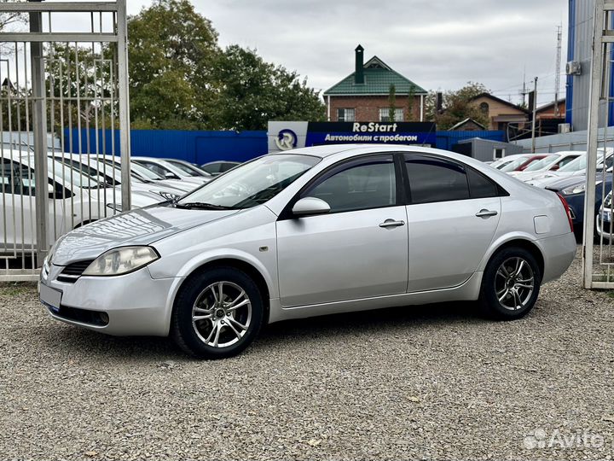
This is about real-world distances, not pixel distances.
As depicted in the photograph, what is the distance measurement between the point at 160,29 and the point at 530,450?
4921cm

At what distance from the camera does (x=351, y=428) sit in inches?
159

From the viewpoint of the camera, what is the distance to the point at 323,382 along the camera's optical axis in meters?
4.83

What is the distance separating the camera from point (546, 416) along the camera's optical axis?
4230 millimetres

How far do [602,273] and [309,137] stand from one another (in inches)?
786

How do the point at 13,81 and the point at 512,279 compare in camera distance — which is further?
the point at 13,81

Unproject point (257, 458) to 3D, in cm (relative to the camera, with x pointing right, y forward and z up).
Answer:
(-25, 366, -115)

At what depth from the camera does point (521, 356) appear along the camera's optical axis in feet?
17.8

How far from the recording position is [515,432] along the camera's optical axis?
3986 mm

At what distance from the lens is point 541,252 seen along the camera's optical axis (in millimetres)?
6508

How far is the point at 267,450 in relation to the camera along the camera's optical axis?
148 inches

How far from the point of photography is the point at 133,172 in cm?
1327

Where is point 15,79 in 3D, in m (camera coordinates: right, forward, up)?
(-3.20, 7.92, 1.65)

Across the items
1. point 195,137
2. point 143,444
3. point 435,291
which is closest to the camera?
point 143,444

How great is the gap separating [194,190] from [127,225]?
109cm

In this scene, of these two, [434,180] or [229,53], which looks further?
[229,53]

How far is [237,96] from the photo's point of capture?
41.9 meters

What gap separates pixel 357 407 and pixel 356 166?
228cm

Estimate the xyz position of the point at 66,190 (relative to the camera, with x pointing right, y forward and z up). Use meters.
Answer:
(-2.83, 8.48, 0.47)

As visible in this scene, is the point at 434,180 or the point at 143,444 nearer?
the point at 143,444

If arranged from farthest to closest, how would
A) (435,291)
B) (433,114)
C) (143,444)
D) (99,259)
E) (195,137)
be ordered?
(433,114), (195,137), (435,291), (99,259), (143,444)

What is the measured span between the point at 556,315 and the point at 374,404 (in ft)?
10.0

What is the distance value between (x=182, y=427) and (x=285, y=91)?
127 feet
